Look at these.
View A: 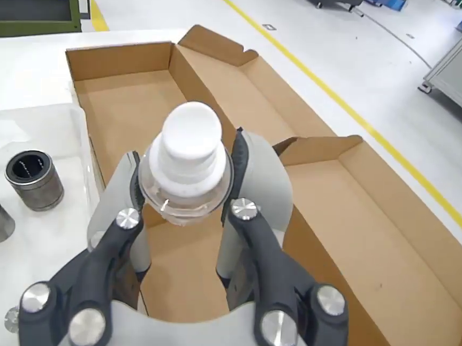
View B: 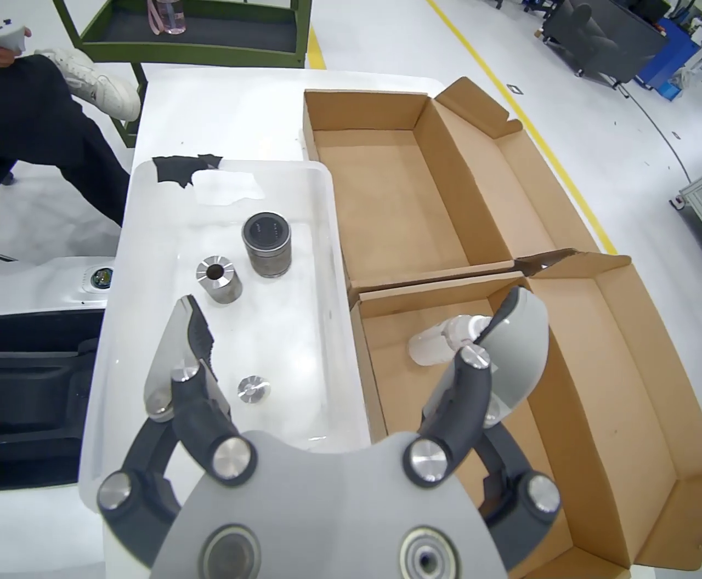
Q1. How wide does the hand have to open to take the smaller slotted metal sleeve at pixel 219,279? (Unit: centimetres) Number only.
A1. 3.7

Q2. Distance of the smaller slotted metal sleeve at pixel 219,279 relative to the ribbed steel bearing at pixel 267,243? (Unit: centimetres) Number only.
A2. 6.1

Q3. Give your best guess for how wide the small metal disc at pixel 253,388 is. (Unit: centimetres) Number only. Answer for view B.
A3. 2.8

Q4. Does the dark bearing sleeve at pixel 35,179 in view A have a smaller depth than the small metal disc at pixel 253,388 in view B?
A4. no

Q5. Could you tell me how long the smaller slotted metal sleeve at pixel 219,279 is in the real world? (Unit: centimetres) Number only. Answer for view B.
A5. 5.6

